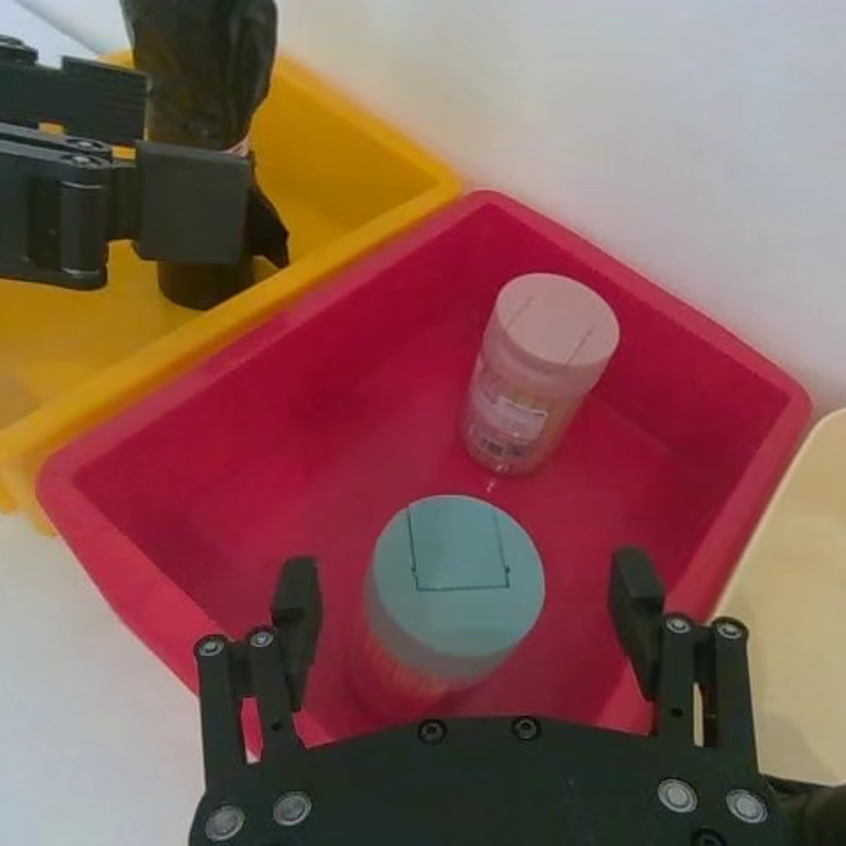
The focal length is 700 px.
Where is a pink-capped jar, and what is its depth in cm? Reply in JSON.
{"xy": [552, 333], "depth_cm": 25.9}
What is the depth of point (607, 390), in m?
0.341
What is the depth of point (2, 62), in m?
0.147
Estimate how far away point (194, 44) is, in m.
0.229
